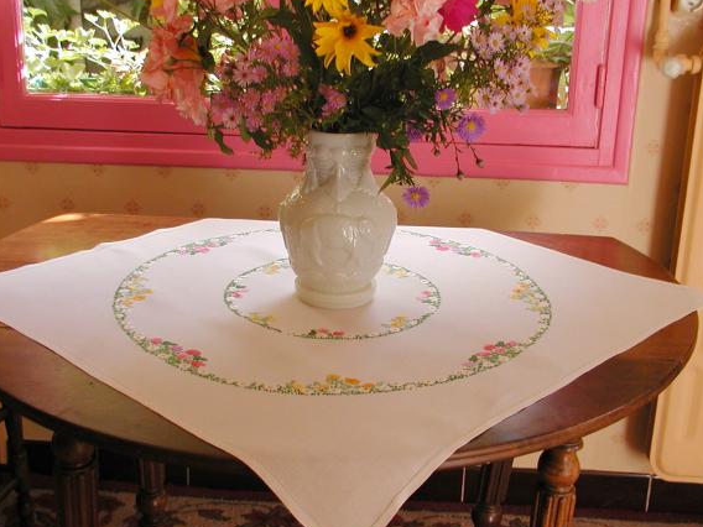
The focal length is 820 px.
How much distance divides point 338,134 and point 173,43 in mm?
254

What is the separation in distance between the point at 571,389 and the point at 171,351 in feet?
1.69

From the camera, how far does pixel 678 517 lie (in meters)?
2.17

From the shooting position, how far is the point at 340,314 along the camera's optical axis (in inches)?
48.7

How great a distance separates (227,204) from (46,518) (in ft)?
2.99

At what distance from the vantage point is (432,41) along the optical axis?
1076 millimetres

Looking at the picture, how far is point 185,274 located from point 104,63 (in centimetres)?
87

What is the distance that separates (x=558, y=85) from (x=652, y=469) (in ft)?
3.20

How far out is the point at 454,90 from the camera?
3.68 feet

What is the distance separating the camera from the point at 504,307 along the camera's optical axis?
128 cm

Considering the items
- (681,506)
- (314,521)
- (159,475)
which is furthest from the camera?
(681,506)

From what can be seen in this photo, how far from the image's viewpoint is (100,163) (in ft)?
6.59

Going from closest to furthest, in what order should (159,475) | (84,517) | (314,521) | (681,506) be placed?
(314,521)
(84,517)
(159,475)
(681,506)

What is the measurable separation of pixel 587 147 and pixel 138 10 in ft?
3.68

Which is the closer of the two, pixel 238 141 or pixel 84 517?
pixel 84 517

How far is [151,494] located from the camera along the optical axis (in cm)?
180

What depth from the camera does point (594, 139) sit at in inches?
76.8

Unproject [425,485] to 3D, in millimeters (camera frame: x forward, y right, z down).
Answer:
(2168, 195, 588)

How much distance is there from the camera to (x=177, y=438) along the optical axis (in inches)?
34.5

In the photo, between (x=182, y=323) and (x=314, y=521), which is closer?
(x=314, y=521)

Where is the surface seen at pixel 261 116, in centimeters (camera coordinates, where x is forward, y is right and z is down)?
(109, -12, -20)

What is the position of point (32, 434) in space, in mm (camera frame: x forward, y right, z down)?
(2196, -861, 463)

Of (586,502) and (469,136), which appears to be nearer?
(469,136)
